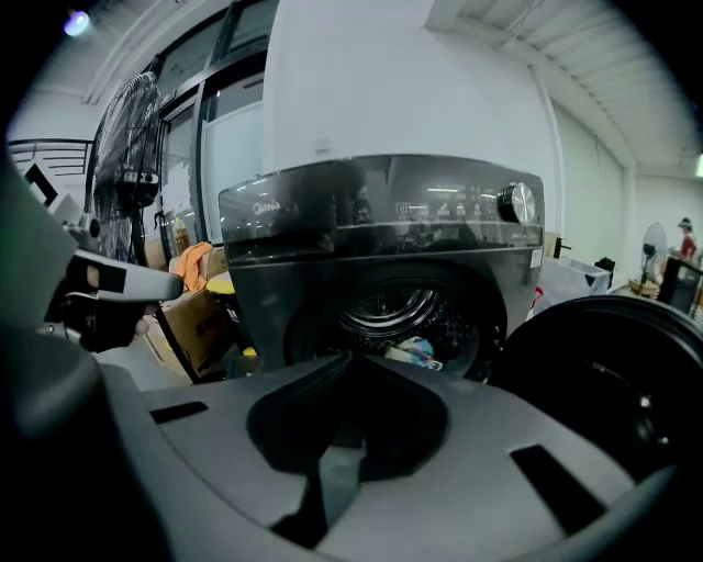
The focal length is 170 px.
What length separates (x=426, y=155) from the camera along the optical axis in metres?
0.175

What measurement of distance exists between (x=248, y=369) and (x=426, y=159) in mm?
1105

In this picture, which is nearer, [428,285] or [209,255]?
[428,285]

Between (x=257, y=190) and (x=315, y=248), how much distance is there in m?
0.122

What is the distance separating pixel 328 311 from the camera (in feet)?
0.817

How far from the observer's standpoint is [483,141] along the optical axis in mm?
733

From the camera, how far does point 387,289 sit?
0.760ft

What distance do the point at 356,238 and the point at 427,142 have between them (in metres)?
1.011

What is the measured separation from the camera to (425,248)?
208 millimetres

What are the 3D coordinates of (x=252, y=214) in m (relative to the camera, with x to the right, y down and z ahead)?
(-0.151, -0.088, 0.211)

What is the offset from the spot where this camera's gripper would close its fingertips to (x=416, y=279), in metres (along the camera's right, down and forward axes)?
(0.092, -0.046, 0.116)

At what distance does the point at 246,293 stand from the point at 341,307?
0.538 feet

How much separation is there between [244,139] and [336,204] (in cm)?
161.8

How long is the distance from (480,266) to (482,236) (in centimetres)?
4.4

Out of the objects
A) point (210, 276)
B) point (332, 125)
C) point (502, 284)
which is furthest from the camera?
point (210, 276)

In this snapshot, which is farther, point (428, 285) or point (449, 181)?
point (428, 285)

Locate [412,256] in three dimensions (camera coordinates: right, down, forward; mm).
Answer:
(75, -24, 212)

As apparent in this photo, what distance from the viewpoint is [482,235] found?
0.653 ft

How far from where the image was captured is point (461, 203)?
189 millimetres

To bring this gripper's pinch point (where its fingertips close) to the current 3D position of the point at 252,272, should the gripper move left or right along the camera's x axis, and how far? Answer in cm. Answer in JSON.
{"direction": "left", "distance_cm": 15.6}

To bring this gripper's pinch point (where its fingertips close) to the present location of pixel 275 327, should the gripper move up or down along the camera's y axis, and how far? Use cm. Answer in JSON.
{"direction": "down", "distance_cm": 4.0}

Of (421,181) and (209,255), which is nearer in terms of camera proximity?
(421,181)

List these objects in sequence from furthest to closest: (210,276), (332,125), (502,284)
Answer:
(210,276) → (332,125) → (502,284)

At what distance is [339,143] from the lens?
0.790 metres

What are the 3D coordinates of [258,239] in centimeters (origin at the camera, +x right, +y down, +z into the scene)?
(-14.4, -5.2, 22.3)

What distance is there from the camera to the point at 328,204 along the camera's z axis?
199 millimetres

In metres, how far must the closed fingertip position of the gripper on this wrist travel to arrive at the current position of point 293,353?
0.228
